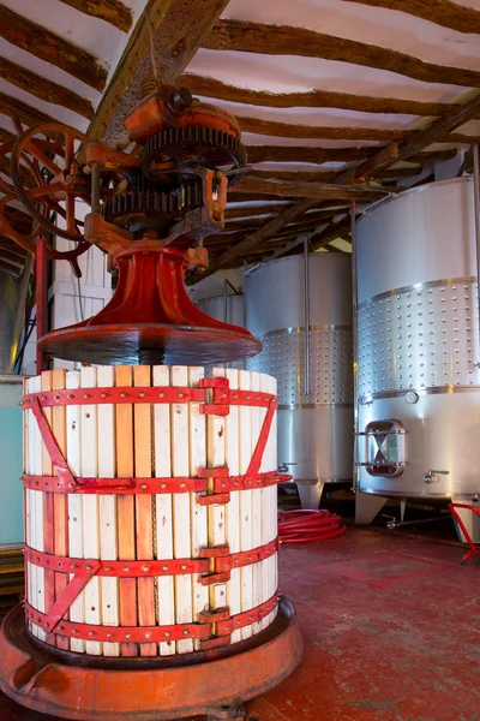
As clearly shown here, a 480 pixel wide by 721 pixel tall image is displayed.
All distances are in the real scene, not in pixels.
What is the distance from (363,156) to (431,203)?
134cm

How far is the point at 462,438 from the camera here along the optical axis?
5.31 metres

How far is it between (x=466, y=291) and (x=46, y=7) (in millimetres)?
4175

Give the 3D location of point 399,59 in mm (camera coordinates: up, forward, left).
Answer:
(2494, 4898, -1319)

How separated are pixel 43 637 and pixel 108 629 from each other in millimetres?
418

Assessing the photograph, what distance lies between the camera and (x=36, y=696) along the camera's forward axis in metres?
2.35

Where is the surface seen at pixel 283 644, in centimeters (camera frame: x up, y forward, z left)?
(-129, 269, -20)

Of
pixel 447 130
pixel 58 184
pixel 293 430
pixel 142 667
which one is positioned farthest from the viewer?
pixel 293 430

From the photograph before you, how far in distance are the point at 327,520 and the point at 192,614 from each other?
3.53 meters

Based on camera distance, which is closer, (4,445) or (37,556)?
(37,556)

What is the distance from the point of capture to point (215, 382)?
8.39 ft

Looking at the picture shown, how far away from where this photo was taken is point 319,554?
5.09 meters

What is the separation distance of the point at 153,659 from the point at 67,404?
110 cm

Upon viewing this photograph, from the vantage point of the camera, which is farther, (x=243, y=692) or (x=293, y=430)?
(x=293, y=430)

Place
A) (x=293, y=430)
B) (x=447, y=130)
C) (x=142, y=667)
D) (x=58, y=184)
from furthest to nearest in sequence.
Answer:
(x=293, y=430) → (x=447, y=130) → (x=58, y=184) → (x=142, y=667)

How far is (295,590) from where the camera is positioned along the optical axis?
4035 mm

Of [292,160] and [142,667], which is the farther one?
[292,160]

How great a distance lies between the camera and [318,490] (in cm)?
714

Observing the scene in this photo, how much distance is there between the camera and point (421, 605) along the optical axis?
12.1ft

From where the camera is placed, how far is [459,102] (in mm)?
5684

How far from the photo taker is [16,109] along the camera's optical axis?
593 centimetres

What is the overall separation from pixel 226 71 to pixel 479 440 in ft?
12.9

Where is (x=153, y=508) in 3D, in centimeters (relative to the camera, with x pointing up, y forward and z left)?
(-61, 244, 36)
